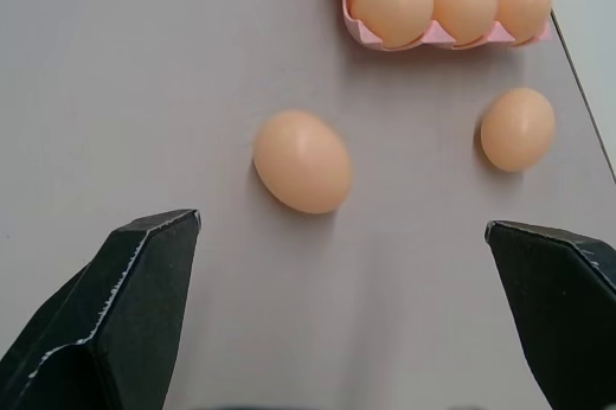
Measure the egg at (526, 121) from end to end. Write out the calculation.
Physical span ≈ 4.6 cm
Edge pixels: (489, 159), (547, 101)
Span in pixels = √((547 - 489)² + (159 - 101)²) = 82 px
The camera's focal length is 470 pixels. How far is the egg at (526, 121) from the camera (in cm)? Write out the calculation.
Depth = focal length · physical span / span in pixels = 470 · 4.6 / 82 = 26.4 cm
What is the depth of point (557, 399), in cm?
7.6
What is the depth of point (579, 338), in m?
0.071
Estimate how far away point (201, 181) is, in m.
0.187
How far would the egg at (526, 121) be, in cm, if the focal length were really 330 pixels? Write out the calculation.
Depth = focal length · physical span / span in pixels = 330 · 4.6 / 82 = 18.5 cm
